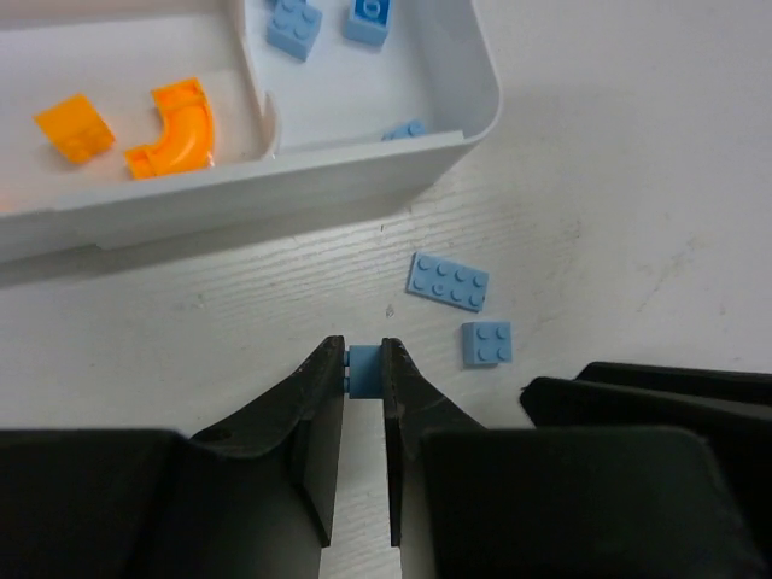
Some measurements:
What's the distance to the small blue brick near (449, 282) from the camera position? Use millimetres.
About 184 mm from the camera.

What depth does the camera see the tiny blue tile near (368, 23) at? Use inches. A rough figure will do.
7 in.

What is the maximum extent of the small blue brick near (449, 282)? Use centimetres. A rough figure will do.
My estimate is 3 cm.

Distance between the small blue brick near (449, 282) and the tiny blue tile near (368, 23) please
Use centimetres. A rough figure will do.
approx 10 cm

